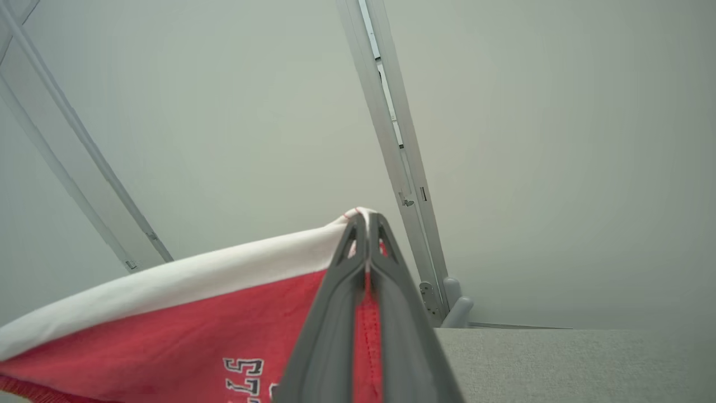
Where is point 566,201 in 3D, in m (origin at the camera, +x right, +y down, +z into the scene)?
(0.342, 0.004, 0.443)

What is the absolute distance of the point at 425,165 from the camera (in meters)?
0.494

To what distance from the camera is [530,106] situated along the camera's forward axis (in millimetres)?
404

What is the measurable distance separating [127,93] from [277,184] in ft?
1.437

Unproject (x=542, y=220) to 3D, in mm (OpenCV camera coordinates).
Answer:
(318, 37, 467)

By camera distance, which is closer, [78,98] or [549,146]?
[549,146]

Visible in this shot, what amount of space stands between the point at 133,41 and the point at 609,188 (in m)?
0.948

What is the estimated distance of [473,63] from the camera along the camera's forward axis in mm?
407

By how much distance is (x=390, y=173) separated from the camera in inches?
20.56

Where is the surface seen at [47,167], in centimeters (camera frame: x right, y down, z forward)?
(-89.4, -9.3, 75.1)

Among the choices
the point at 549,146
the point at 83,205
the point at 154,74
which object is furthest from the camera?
the point at 83,205

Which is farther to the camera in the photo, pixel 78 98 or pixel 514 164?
pixel 78 98

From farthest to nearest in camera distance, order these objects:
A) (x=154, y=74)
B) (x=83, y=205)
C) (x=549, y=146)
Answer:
(x=83, y=205)
(x=154, y=74)
(x=549, y=146)

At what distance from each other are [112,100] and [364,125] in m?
0.665

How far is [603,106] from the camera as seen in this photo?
372 mm

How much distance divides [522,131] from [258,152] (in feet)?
1.649

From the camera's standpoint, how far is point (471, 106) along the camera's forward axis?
1.416 feet

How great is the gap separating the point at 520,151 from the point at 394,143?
0.204m

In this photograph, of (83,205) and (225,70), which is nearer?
(225,70)

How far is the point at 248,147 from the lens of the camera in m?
0.601

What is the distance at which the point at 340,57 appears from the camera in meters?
0.462

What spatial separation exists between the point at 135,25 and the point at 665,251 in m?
1.075

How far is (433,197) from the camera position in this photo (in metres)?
0.512
